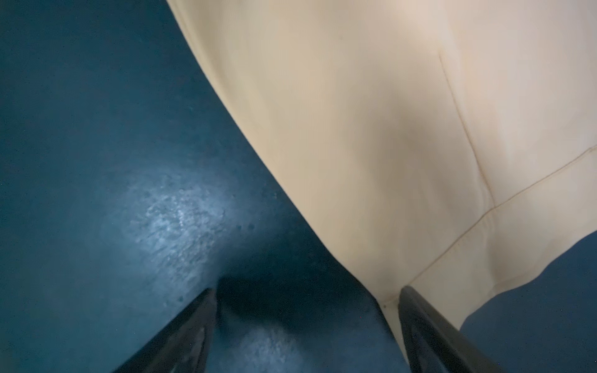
gripper tip distance to the skirt at x=387, y=129	9 cm
